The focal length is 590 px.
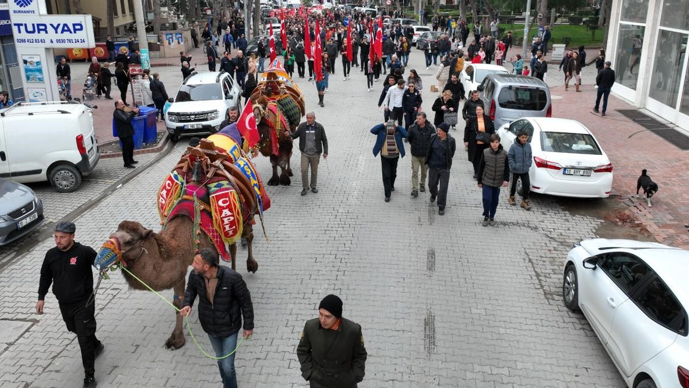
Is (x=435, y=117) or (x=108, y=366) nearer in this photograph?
(x=108, y=366)

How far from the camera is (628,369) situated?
226 inches

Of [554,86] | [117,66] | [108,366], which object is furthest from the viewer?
[554,86]

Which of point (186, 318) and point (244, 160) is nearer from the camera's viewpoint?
point (186, 318)

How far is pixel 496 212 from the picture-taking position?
36.8 feet

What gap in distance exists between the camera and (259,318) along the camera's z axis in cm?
740

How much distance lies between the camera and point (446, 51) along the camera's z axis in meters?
30.6

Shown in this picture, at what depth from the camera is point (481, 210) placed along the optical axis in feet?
37.2

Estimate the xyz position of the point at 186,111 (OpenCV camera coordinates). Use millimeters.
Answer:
(-4430, -2297, 16400)

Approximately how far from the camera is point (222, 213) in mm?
7148

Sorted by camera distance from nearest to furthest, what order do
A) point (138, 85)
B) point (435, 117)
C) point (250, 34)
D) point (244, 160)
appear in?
point (244, 160)
point (435, 117)
point (138, 85)
point (250, 34)

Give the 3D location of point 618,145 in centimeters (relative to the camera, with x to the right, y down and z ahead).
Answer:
(727, -130, 1574)

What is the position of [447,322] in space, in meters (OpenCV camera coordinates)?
(1.27, 1.60, 7.34)

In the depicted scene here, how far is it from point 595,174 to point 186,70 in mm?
15512

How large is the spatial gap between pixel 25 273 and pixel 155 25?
97.4ft

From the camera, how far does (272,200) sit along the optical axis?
11.8 meters

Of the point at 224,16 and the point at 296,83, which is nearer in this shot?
the point at 296,83

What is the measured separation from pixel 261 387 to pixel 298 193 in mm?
6464

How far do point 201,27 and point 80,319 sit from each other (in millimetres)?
46539

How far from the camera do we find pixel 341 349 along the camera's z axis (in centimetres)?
447

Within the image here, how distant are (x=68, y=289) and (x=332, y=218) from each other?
5597 millimetres

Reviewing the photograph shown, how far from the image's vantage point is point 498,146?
10.1 meters

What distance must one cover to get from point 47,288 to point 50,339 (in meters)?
1.43
